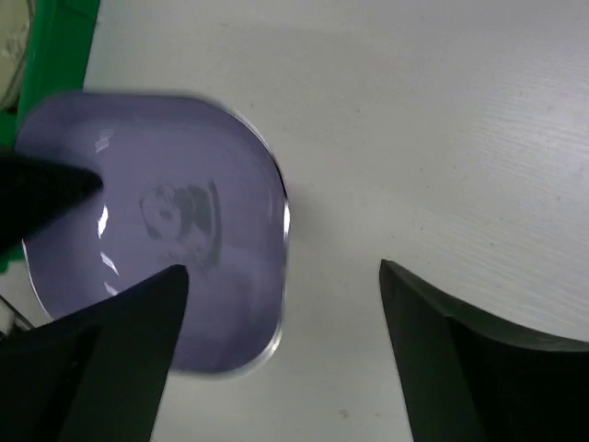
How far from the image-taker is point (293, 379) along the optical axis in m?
0.306

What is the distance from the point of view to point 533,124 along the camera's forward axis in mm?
221

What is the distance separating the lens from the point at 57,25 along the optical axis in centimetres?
36.5

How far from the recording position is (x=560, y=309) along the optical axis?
0.219 meters

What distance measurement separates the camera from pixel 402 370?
0.120 metres

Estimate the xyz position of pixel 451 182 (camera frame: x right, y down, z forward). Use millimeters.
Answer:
(104, -27, 244)

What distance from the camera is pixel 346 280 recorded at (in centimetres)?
28.1

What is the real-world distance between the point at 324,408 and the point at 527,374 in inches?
10.67

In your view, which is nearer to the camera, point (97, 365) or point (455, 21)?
point (97, 365)

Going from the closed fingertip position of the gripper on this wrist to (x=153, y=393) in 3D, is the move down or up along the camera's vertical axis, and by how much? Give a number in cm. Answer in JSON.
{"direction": "down", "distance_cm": 3.4}

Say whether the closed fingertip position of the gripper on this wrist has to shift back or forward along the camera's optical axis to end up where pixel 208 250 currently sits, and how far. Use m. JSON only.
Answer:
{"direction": "forward", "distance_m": 0.052}

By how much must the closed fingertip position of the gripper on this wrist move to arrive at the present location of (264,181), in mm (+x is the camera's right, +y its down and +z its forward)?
(-11, -40, 36)

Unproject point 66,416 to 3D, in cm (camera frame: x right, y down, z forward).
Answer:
(-4.6, 3.8, 7.1)

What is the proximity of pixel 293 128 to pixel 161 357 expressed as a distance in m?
0.218

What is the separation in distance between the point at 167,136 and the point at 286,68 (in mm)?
142

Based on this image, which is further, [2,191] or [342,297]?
[342,297]

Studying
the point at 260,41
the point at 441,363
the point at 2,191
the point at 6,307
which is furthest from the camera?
the point at 6,307

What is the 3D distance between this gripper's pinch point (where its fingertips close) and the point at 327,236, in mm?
141

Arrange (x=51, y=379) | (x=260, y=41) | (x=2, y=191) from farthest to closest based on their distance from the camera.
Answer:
(x=260, y=41), (x=2, y=191), (x=51, y=379)

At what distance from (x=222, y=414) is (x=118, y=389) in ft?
0.946

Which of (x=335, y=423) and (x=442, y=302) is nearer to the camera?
(x=442, y=302)

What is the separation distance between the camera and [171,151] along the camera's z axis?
7.79 inches

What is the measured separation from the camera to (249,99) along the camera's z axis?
0.313 m

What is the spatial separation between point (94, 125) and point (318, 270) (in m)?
0.183

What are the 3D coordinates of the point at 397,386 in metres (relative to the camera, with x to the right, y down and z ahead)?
(0.074, 0.120, 0.266)

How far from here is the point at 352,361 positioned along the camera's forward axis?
28.1 centimetres

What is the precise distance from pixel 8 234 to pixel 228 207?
106 mm
